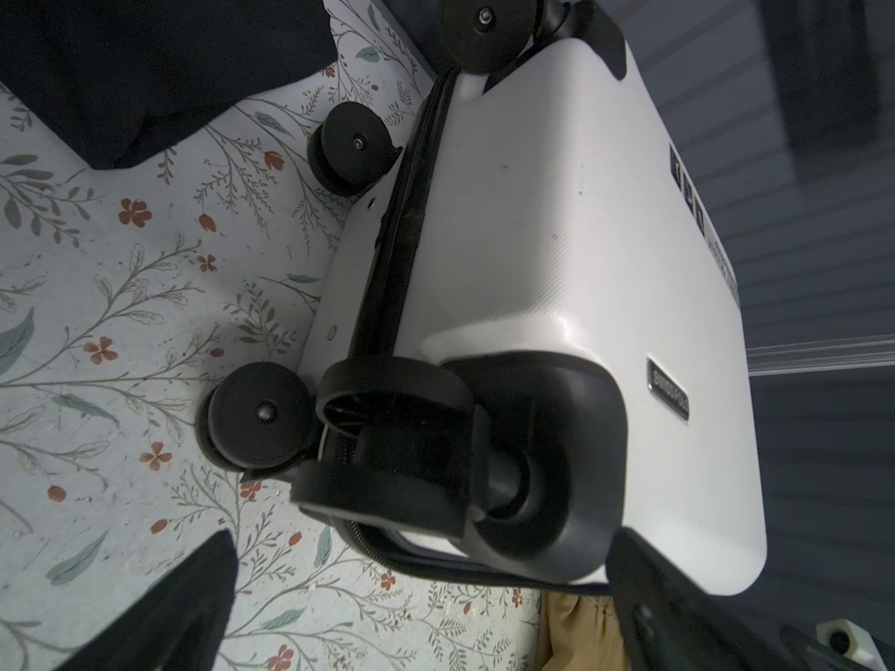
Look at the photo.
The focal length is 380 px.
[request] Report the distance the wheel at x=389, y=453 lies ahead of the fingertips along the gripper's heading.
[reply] That'd be 1.3 in.
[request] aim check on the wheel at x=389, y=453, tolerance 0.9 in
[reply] yes
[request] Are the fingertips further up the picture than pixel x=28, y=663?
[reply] Yes.
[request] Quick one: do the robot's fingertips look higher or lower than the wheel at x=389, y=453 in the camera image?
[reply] The robot's fingertips are lower in the camera image.
